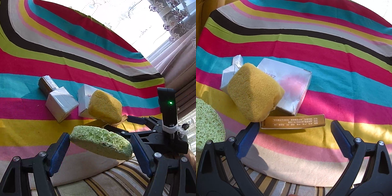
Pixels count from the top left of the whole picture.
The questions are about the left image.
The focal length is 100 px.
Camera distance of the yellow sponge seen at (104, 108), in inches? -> 6.6 inches
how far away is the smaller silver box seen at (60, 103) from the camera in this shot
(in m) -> 0.150 metres
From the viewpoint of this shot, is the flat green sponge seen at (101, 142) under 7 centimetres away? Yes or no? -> no
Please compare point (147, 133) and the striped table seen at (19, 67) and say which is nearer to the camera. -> point (147, 133)
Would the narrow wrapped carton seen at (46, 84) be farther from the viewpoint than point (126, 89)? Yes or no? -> no
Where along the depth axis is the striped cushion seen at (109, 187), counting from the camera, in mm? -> 114 millimetres
